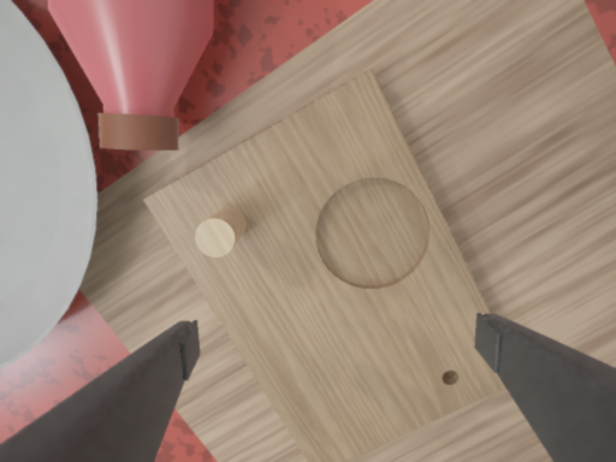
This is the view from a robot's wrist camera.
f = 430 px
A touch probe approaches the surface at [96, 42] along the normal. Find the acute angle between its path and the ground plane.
60°
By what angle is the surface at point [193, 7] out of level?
63°
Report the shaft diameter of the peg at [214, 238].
1.6 centimeters
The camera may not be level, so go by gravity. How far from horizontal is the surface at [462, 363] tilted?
0°
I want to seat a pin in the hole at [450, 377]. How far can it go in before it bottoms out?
0.8 centimeters
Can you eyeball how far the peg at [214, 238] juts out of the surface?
2.9 centimeters
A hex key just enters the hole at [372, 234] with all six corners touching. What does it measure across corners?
5.3 centimeters
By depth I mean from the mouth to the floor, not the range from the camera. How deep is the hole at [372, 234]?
0.5 centimeters
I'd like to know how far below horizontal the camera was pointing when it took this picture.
78°
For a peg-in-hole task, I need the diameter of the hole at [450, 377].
0.8 centimeters
